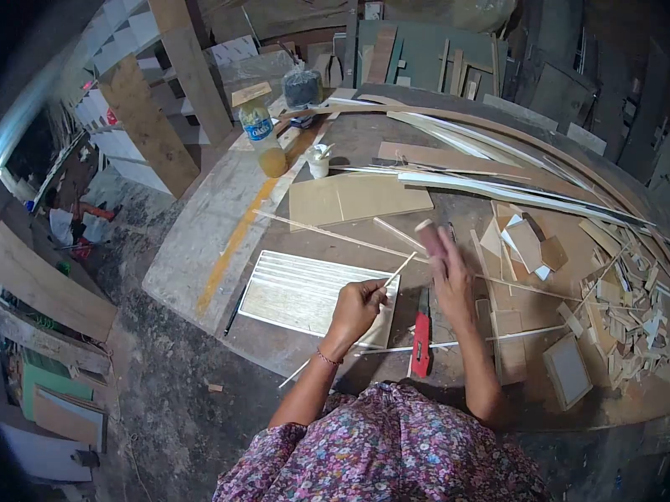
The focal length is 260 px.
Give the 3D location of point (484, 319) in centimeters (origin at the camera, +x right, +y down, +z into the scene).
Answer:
(31.0, 14.3, 45.9)

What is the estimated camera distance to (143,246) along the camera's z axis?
2.089m

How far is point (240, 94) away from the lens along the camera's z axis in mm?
605

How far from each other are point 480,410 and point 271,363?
0.413 meters

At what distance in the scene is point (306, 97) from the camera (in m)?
1.025

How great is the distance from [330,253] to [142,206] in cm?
295.9

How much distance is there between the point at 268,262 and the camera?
615mm

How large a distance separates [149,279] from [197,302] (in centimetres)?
26.8

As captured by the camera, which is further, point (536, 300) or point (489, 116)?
point (489, 116)

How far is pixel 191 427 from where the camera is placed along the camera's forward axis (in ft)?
3.897

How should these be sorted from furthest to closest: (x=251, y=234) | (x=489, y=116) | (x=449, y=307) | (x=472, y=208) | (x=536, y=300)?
(x=489, y=116) → (x=251, y=234) → (x=472, y=208) → (x=536, y=300) → (x=449, y=307)

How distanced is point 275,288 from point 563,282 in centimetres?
74.7

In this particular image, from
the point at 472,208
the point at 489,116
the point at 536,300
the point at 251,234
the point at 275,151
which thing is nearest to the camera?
the point at 536,300

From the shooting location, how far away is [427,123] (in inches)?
31.09

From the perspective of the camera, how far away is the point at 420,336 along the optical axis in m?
0.464

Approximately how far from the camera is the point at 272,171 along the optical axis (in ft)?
2.785

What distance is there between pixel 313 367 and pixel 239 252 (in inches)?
19.34

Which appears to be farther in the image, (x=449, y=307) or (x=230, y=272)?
(x=230, y=272)

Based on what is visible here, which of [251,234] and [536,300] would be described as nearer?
[536,300]

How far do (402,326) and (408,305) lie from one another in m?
0.050

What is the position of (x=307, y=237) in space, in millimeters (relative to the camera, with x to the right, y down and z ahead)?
(-69, -34, 634)

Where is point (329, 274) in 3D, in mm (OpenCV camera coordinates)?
(-13, 54, 581)

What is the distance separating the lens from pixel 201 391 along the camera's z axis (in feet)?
4.408
